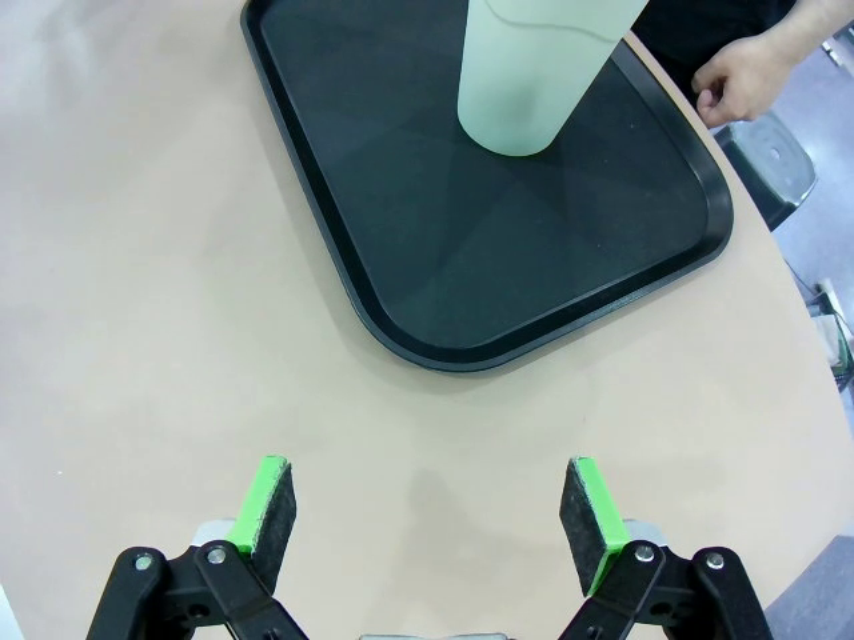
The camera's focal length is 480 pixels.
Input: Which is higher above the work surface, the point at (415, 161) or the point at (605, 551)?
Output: the point at (605, 551)
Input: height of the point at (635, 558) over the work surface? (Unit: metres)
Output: 0.155m
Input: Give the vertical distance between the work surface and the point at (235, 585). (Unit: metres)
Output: 0.154m
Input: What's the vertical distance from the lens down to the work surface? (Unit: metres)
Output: 0.251m
